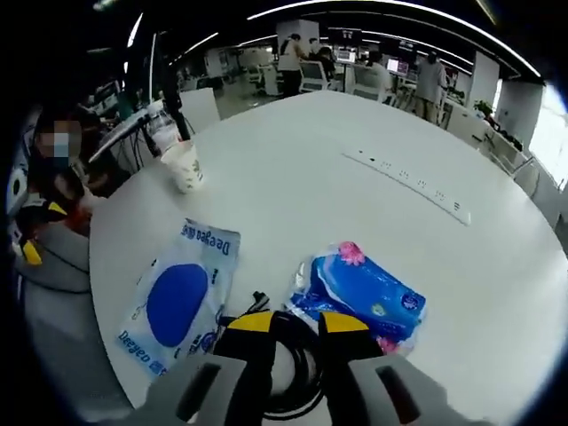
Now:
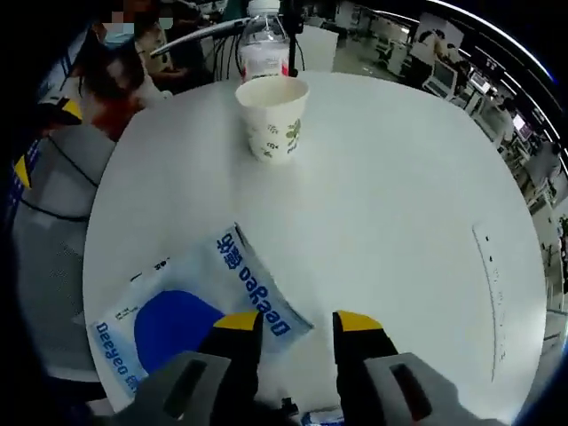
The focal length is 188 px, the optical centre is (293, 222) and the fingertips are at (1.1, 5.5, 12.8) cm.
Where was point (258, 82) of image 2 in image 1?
[169, 150]
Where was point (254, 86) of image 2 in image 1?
[168, 153]
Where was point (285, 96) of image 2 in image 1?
[185, 151]
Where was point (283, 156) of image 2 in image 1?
[198, 184]
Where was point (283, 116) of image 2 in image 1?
[188, 161]
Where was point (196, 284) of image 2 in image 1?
[179, 260]
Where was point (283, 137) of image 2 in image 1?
[193, 172]
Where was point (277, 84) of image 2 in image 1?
[179, 147]
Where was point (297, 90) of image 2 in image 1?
[190, 144]
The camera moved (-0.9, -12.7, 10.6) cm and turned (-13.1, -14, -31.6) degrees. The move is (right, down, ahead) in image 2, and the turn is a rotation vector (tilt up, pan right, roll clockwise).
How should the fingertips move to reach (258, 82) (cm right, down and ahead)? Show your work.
Match in image 1: (169, 150)
Lens distortion: too large to triangulate
Estimated depth ≈ 14.9 cm
Right of the camera ≈ -3.5 cm
Down from the camera ≈ -14.3 cm
From the fingertips = (right, down, depth) - fingertips = (-3.5, -14.3, 14.9) - (1.1, 5.5, 12.8) = (-4.6, -19.8, 2.1) cm
Between the fingers? no
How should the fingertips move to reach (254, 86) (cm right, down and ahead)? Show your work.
Match in image 1: (168, 153)
Lens distortion: too large to triangulate
Estimated depth ≈ 14.9 cm
Right of the camera ≈ -3.9 cm
Down from the camera ≈ -13.7 cm
From the fingertips = (right, down, depth) - fingertips = (-3.9, -13.7, 14.9) - (1.1, 5.5, 12.8) = (-5.0, -19.2, 2.1) cm
Between the fingers? no
